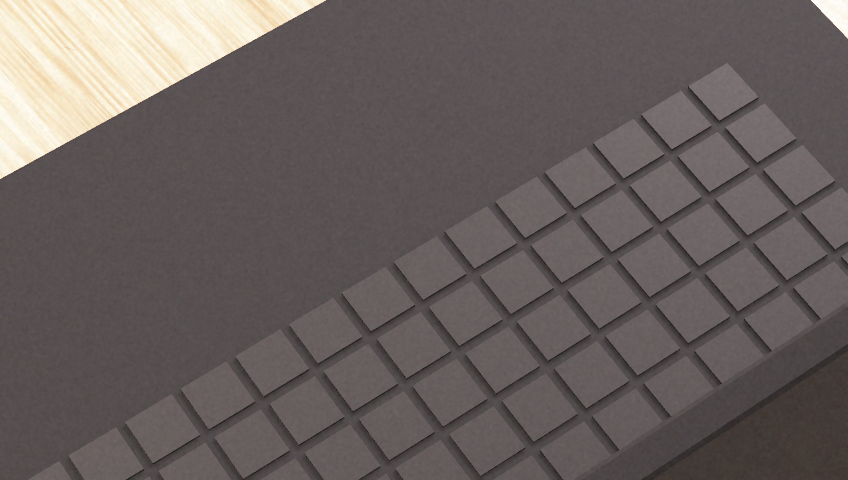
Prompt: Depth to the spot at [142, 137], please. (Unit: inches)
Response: 26.5

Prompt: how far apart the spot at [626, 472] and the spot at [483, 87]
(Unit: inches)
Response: 12.1

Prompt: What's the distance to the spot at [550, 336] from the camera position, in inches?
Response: 25.0

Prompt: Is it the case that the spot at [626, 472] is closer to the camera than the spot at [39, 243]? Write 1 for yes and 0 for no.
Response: 1

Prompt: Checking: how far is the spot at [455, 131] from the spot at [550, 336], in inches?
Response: 3.1

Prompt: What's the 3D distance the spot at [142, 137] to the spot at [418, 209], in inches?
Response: 3.6

